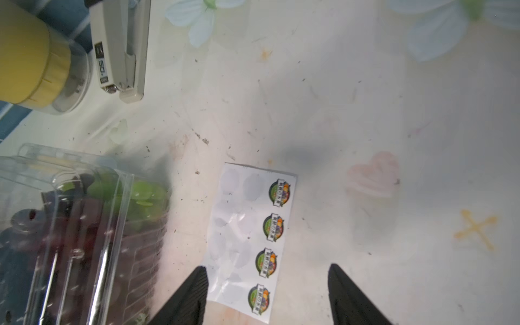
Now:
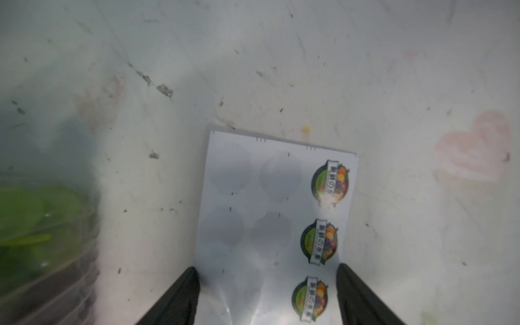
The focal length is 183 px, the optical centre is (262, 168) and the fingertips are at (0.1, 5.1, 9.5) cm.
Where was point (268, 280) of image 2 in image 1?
[244, 247]
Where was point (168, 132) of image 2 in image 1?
[204, 161]
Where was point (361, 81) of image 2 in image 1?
[300, 135]
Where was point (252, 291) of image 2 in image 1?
[234, 251]
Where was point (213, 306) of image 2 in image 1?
[212, 254]
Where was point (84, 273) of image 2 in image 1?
[161, 227]
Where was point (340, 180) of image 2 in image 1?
[285, 190]
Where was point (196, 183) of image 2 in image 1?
[214, 187]
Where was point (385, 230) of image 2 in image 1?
[313, 223]
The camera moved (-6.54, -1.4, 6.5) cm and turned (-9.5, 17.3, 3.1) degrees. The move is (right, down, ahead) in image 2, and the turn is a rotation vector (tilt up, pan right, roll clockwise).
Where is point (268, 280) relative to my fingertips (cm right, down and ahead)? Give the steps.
Match in image 1: (244, 247)
Lens distortion: small
With the camera's turn undone = (244, 247) rotated by (9.5, -17.3, -3.1) degrees = (191, 220)
Parallax in x = 191 − 268 = -77 px
Pixels from centre = 191 − 262 = -71 px
Depth = (focal length × move right − pixels from centre × move ahead) / parallax = (183 × (-6.54) − (-71) × 6.5) / (-77) = (-1196.82 − (-461.5)) / (-77) = -735.32 / (-77) = 9.5 cm
Right of the camera ≈ 0.3 cm
Down from the camera ≈ 5.4 cm
From the fingertips = (right, down, depth) − fingertips = (0.3, 5.4, 9.5) − (0.1, 5.1, 9.5) = (0.2, 0.3, 0.0) cm
Is that point where the fingertips would close? yes
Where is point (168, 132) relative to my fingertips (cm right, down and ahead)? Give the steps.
Match in image 1: (204, 161)
Lens distortion: small
With the camera's turn undone = (204, 161) rotated by (9.5, -17.3, -3.1) degrees = (131, 132)
Parallax in x = 131 − 168 = -37 px
Pixels from centre = 131 − 262 = -131 px
Depth = (focal length × move right − pixels from centre × move ahead) / parallax = (183 × (-6.54) − (-131) × 6.5) / (-37) = (-1196.82 − (-851.5)) / (-37) = -345.32 / (-37) = 9.3 cm
Right of the camera ≈ -4.8 cm
Down from the camera ≈ -1.7 cm
From the fingertips = (right, down, depth) − fingertips = (-4.8, -1.7, 9.3) − (0.1, 5.1, 9.5) = (-4.9, -6.8, -0.2) cm
Is that point where the fingertips would close? no
